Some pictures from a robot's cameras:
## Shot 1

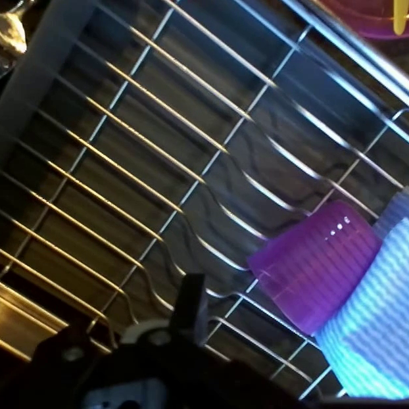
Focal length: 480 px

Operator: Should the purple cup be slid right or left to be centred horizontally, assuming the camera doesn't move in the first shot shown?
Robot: left
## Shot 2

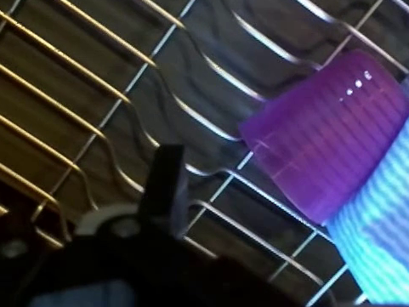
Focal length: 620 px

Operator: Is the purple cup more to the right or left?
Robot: right
